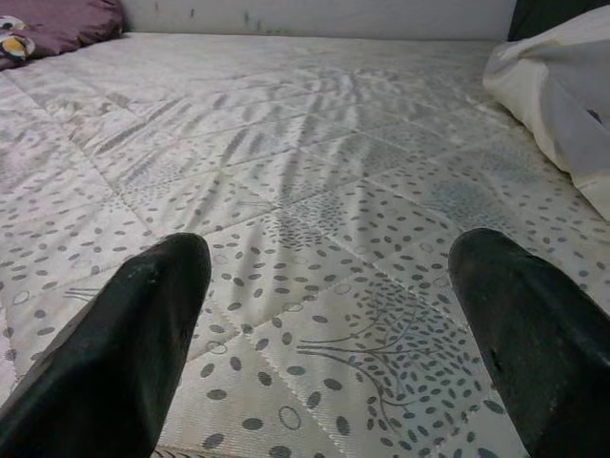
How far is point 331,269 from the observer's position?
0.266 metres

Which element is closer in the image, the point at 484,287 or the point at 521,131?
the point at 484,287

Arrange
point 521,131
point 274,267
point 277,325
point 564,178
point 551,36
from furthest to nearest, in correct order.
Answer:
1. point 521,131
2. point 551,36
3. point 564,178
4. point 274,267
5. point 277,325

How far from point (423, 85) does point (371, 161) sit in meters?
0.398

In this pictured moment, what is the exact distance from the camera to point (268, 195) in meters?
0.356

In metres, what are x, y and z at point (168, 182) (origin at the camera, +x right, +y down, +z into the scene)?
(-0.133, -0.045, 0.375)

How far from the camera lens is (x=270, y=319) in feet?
0.745

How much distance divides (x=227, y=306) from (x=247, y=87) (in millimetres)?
556

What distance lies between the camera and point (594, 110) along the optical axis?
359mm

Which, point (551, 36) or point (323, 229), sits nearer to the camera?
point (323, 229)

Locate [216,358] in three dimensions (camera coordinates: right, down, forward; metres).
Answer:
(-0.047, 0.067, 0.203)

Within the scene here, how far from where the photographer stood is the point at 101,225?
0.309 m

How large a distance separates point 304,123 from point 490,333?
18.91 inches

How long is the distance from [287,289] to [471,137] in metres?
0.379

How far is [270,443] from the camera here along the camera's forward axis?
0.168 m

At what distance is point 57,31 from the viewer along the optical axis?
104.7 cm

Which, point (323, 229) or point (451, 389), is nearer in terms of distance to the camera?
point (451, 389)

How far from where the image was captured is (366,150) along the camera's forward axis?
45.5cm

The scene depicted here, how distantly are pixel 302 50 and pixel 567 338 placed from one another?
1.103m

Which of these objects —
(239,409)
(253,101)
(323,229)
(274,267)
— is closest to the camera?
(239,409)

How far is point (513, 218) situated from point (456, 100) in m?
0.379

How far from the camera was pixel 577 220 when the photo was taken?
0.345 metres

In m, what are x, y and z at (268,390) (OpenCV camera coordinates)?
(-0.019, 0.078, 0.188)
